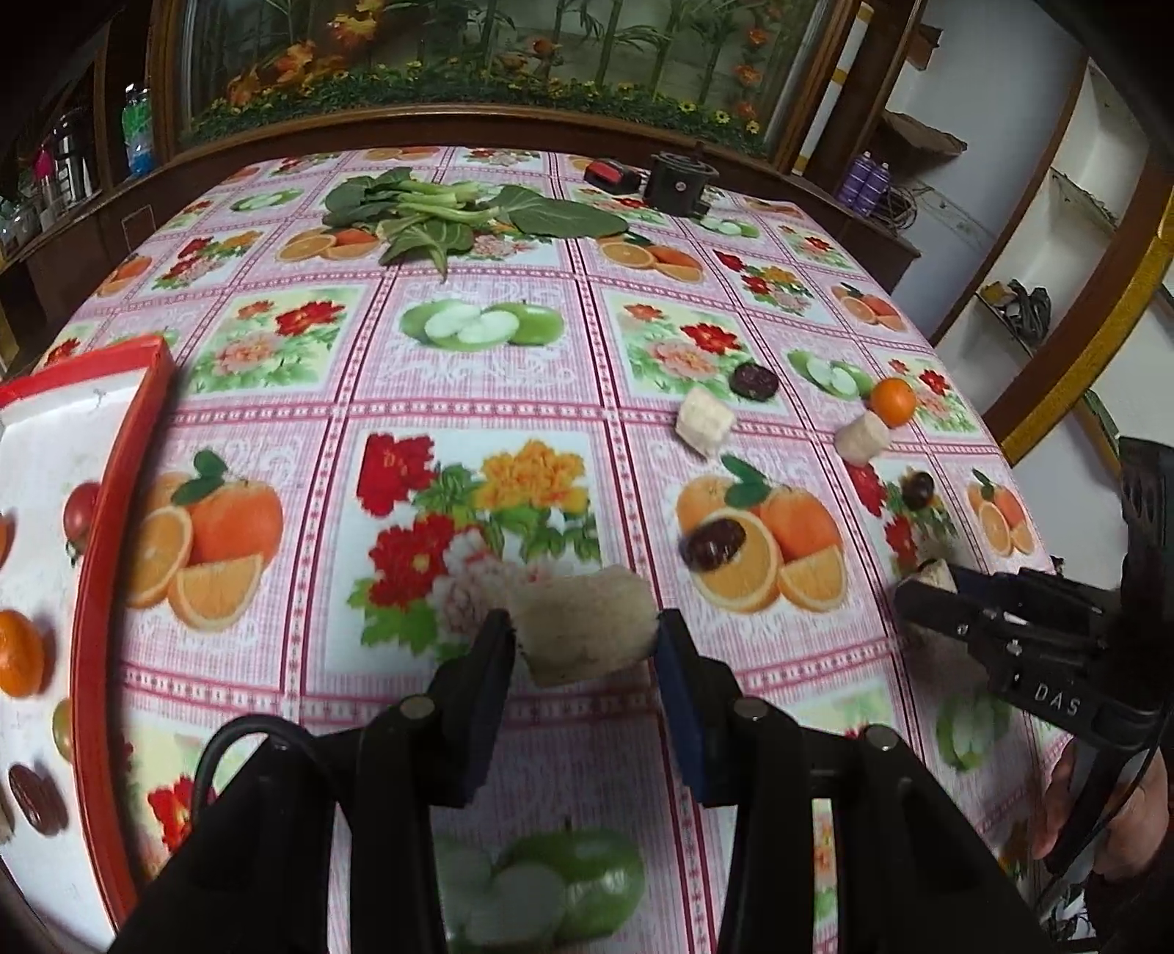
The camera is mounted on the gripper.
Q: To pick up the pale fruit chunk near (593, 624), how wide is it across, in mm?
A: Roughly 36 millimetres.
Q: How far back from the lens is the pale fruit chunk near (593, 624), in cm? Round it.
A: Roughly 11 centimetres.
